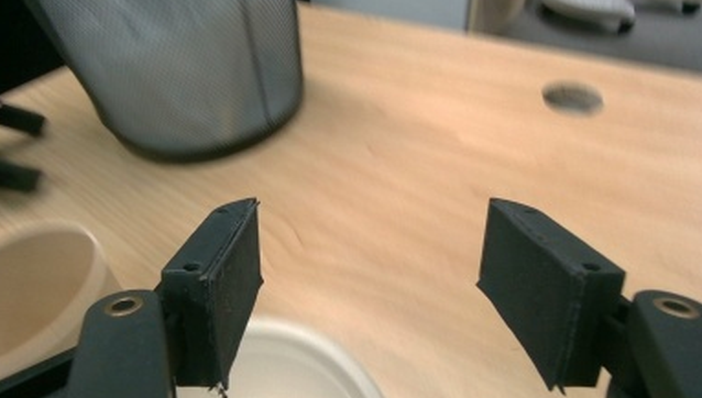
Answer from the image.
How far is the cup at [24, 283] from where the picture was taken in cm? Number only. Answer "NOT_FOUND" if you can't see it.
19.0

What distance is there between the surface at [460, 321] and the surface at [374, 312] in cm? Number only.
4.9

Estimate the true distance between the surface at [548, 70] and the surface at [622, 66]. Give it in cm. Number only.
6.9

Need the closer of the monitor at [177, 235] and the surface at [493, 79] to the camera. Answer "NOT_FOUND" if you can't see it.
NOT_FOUND

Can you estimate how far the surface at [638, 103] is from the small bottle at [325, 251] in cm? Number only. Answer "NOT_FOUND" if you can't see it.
NOT_FOUND

